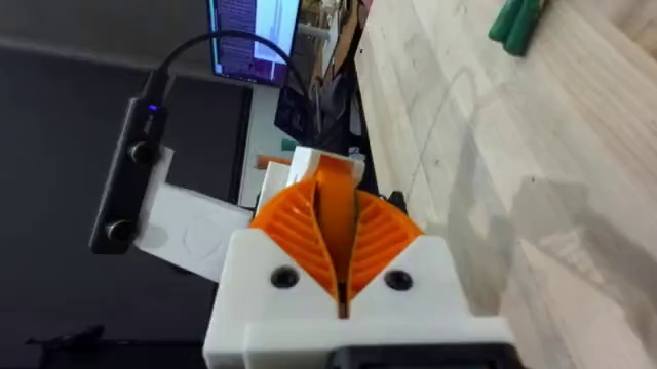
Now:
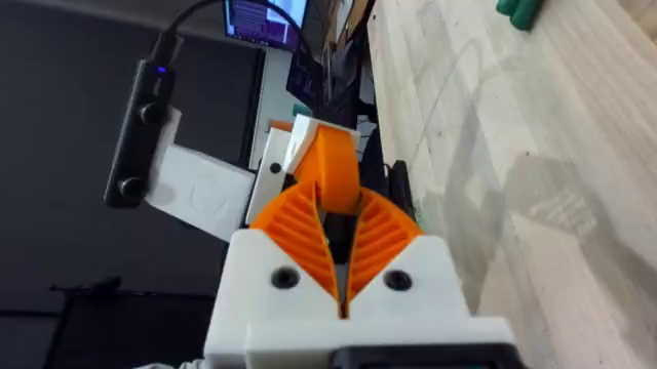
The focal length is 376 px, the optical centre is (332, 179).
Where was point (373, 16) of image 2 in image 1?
[360, 51]
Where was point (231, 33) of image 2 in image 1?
[219, 72]
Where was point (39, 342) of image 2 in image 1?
out of view
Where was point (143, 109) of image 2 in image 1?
[133, 148]
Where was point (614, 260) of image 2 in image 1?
[641, 288]
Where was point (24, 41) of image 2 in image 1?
[9, 85]
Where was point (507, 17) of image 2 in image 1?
[500, 44]
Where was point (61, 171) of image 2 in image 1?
[43, 215]
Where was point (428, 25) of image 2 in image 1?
[417, 56]
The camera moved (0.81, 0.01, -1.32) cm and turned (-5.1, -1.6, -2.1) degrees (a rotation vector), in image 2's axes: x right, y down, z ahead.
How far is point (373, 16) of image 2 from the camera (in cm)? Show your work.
Match in image 1: (360, 51)
Lens distortion: small
Corrected for the turn = (360, 51) rotated by (5.1, 1.6, 2.1) degrees = (377, 13)
Parallax in x = 377 - 373 = 4 px, too small to triangulate
Estimated depth ≈ 83.5 cm
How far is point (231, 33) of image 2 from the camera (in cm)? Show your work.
Match in image 1: (219, 72)
Lens distortion: small
Corrected for the turn = (219, 72) rotated by (5.1, 1.6, 2.1) degrees = (232, 32)
Parallax in x = 232 - 231 = 1 px, too small to triangulate
Estimated depth ≈ 196.2 cm
